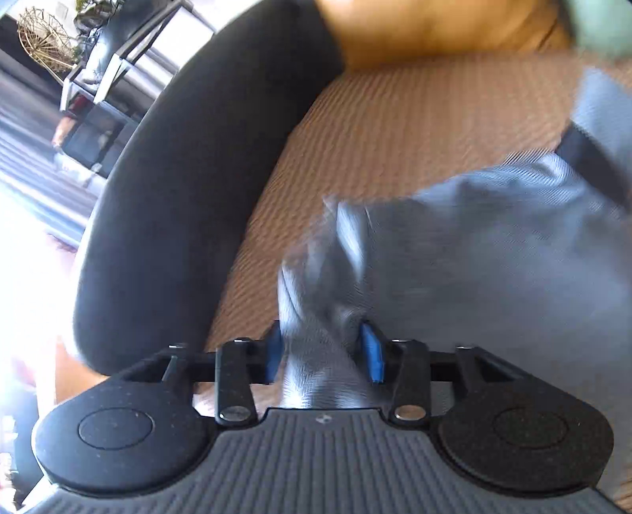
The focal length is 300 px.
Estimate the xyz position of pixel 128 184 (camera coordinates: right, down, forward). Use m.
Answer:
(-0.265, -0.105, 0.348)

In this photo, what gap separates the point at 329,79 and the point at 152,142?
0.373m

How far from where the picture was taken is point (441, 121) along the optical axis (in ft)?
1.064

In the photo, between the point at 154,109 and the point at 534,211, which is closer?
the point at 534,211

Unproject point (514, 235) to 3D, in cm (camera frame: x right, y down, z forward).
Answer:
(15.7, -1.9, 19.6)

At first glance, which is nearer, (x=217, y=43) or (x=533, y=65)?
(x=533, y=65)

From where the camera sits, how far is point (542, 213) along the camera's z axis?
189 mm

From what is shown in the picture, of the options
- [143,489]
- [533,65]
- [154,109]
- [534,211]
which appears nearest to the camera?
[143,489]

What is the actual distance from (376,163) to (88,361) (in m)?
0.471

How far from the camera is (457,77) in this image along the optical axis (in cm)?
34.3

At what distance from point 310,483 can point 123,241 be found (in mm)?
411

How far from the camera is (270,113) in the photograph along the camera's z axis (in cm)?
49.6

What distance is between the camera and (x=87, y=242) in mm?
314

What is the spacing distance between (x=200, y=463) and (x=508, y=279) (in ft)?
0.717

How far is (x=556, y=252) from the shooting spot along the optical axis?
175mm

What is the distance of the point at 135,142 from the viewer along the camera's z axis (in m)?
0.353

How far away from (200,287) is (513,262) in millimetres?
403

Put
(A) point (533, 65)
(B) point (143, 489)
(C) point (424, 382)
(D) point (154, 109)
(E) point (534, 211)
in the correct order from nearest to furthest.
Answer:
(B) point (143, 489)
(C) point (424, 382)
(E) point (534, 211)
(A) point (533, 65)
(D) point (154, 109)

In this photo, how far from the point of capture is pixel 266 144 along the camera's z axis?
49.7cm

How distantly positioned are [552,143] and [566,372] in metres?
0.228

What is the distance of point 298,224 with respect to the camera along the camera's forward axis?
1.257 ft

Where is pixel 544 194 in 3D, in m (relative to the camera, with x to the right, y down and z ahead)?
(0.190, -0.054, 0.188)

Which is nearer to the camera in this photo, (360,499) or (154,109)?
(360,499)
